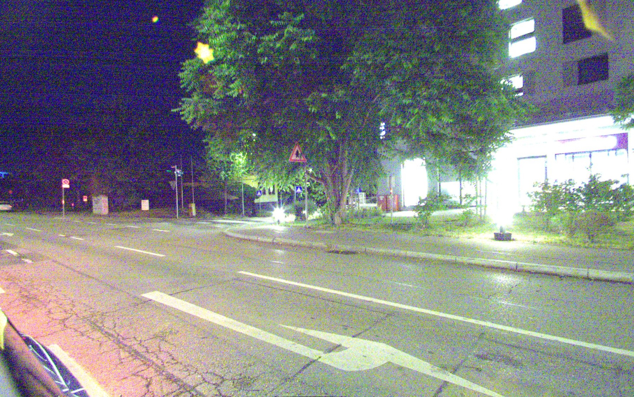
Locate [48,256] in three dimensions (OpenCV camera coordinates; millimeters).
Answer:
(-6814, 1485, 8501)

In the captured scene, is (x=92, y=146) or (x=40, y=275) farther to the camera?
(x=92, y=146)

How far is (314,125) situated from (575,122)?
1338 cm

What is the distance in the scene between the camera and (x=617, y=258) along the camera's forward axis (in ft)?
20.5

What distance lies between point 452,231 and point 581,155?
1183 centimetres

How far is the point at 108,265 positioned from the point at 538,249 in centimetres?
958

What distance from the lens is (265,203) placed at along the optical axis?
4582 cm

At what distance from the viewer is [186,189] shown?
43.0 m

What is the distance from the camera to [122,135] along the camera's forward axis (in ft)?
96.6

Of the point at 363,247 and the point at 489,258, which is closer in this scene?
the point at 489,258

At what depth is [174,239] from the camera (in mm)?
11821

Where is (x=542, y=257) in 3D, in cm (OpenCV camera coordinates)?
(457, 115, 653)

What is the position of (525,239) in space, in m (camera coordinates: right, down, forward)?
(5.48, 1.06, 8.48)

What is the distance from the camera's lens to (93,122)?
3112cm

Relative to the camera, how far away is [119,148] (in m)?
29.6

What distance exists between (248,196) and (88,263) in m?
31.9

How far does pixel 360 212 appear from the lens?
20.3 m

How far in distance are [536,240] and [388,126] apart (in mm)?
6650

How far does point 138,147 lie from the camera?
32.7 meters

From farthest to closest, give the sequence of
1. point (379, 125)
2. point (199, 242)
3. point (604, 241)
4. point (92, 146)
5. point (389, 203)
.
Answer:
1. point (92, 146)
2. point (389, 203)
3. point (199, 242)
4. point (379, 125)
5. point (604, 241)

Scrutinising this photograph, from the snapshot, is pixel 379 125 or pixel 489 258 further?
pixel 379 125

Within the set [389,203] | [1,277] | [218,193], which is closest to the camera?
[1,277]

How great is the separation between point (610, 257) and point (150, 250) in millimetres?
10704
